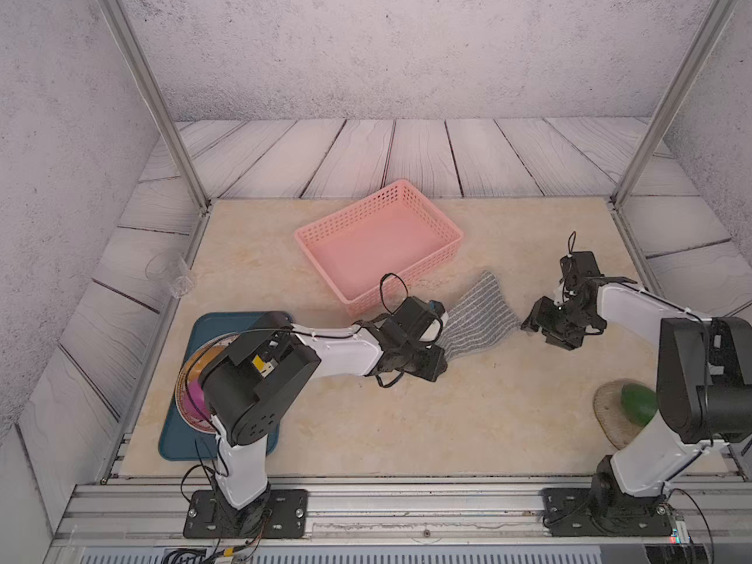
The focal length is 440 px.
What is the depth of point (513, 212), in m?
1.216
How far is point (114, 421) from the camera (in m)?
0.887
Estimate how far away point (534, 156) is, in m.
1.167
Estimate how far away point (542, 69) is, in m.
0.985
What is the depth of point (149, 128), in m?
1.030
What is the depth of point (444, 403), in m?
0.872
